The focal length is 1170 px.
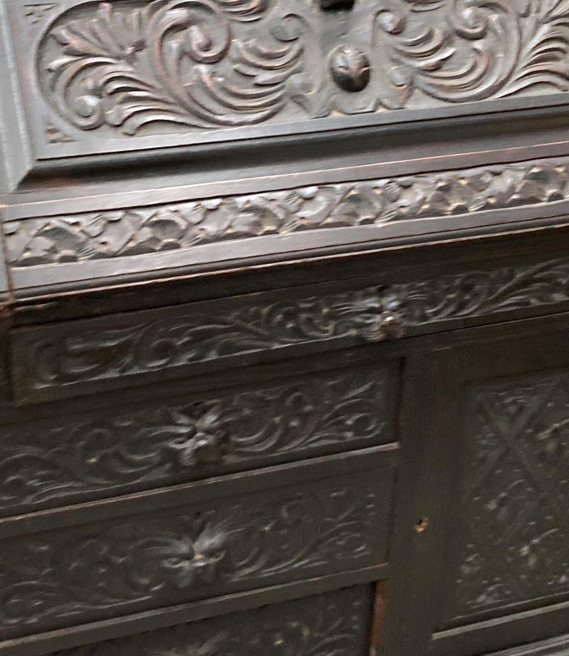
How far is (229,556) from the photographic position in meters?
1.48

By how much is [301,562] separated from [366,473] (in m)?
0.15

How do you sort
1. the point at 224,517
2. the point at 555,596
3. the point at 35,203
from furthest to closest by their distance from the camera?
the point at 555,596 → the point at 224,517 → the point at 35,203

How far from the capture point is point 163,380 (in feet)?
4.33

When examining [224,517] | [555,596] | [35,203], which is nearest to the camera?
[35,203]

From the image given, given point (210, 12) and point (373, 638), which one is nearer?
point (210, 12)

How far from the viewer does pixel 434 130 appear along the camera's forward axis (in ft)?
4.51

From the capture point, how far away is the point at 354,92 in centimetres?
135

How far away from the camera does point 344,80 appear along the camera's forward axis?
1344mm

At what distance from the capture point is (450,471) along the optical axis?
1.55 metres

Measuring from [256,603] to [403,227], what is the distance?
1.78ft

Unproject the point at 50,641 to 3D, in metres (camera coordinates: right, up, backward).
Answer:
(-0.28, -0.38, -1.43)

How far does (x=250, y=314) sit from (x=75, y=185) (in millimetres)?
241

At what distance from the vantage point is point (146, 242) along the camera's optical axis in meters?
1.24

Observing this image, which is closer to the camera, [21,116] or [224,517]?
[21,116]

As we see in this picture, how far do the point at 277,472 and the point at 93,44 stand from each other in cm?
55

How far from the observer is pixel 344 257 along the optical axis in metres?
1.30

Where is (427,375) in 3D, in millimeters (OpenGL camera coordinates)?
(179, -59, -1457)

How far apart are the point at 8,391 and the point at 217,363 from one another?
232 millimetres

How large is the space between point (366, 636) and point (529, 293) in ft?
1.82

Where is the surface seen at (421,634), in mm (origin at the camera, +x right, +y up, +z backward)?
(194, -434, -1660)

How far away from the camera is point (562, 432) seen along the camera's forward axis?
1593 millimetres
